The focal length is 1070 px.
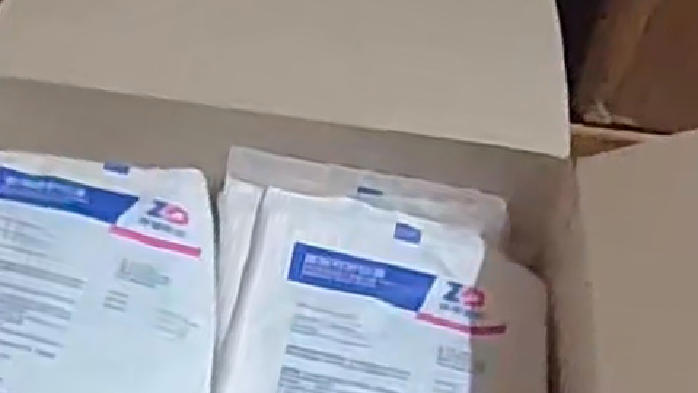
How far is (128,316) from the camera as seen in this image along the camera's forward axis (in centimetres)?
40.6

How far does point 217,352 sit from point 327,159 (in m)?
0.116

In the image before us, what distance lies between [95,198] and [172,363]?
8.9 cm

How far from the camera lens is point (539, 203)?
48.1 cm

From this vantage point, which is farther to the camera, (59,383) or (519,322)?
(519,322)

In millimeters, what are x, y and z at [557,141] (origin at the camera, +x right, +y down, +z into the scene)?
(91, -24, 471)

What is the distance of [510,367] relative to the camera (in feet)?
1.431

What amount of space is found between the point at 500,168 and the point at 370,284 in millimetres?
81

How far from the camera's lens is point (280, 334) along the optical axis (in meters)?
0.423

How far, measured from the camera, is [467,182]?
1.599 feet

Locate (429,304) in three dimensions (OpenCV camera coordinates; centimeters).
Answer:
(3.4, 4.6, 45.6)

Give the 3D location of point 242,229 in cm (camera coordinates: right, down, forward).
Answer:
(-4.6, 1.4, 46.3)

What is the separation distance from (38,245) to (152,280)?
0.047 m

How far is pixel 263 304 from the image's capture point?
43.2cm

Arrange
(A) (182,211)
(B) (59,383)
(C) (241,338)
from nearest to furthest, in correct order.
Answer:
(B) (59,383) → (C) (241,338) → (A) (182,211)

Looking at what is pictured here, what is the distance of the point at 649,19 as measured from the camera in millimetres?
682

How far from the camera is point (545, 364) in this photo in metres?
0.446

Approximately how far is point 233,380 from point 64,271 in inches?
3.11

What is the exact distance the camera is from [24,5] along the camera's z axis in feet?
1.561

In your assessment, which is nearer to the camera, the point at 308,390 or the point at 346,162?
the point at 308,390

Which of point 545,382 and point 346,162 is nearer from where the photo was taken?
point 545,382

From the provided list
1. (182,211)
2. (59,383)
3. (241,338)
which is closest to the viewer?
(59,383)

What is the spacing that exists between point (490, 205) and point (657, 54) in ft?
0.866
